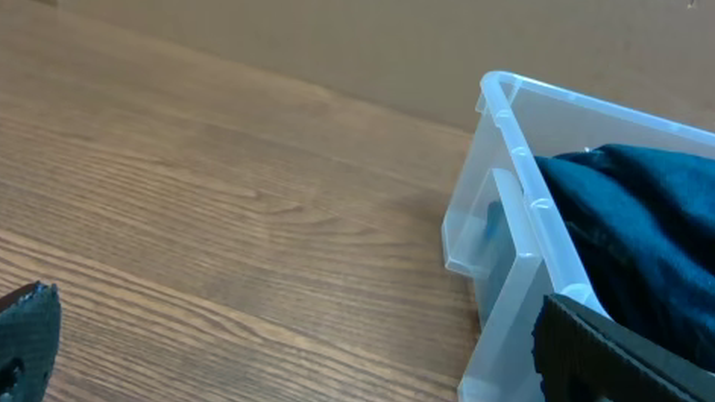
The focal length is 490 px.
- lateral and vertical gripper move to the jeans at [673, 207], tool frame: 21.4 centimetres to the right, 8.4 centimetres down
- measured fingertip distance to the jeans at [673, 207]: 28.1 centimetres
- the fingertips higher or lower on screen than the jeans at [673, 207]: lower
